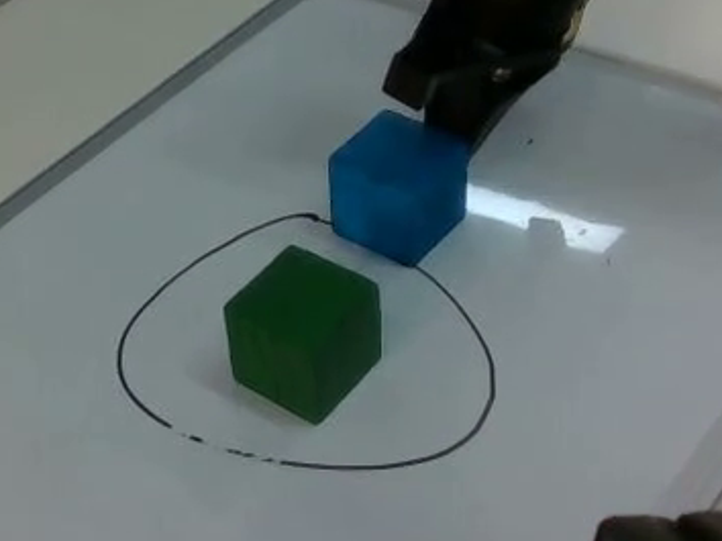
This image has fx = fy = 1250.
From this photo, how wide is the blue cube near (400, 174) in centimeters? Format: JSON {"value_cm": 7.4}
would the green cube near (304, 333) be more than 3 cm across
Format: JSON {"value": true}
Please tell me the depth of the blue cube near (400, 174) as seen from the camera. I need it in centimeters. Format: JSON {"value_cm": 59.7}
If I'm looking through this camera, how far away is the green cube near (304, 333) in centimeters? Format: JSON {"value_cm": 51.7}
